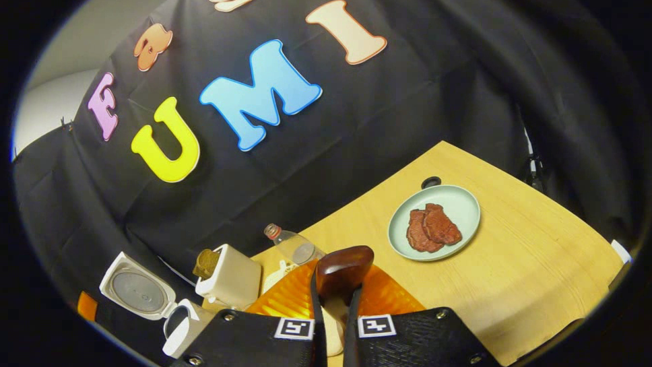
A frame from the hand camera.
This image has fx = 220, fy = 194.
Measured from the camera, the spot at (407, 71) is 604 mm away.
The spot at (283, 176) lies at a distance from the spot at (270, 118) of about 234 mm.
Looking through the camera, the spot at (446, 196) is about 436 mm away.
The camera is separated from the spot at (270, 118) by 691 mm.
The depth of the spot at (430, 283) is 322 mm.
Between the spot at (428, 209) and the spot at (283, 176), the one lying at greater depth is the spot at (283, 176).
